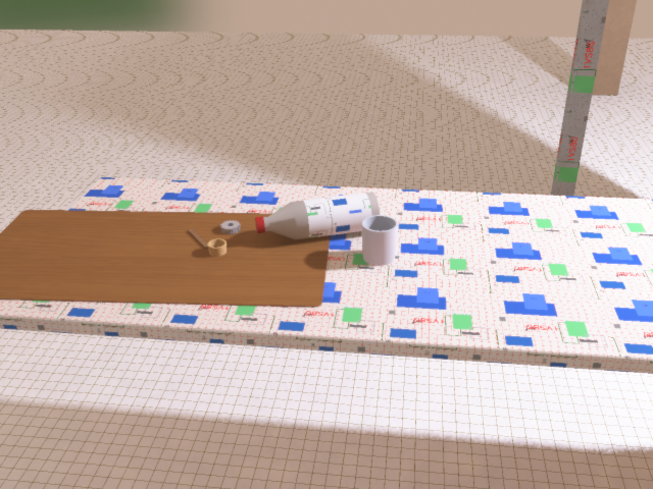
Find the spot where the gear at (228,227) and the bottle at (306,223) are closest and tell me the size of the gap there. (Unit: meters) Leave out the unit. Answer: 0.048
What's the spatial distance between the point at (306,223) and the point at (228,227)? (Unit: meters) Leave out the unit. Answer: 0.160
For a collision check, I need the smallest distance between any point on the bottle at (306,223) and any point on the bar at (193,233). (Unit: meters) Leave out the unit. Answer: 0.088
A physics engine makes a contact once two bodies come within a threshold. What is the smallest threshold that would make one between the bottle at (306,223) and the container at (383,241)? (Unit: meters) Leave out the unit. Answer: 0.040
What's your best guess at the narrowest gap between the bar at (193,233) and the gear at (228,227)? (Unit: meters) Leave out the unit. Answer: 0.042
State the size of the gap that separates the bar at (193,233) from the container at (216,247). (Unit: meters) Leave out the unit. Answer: 0.009
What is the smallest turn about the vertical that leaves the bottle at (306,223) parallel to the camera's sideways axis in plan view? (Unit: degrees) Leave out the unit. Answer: 14
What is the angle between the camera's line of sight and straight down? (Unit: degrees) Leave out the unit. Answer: 60
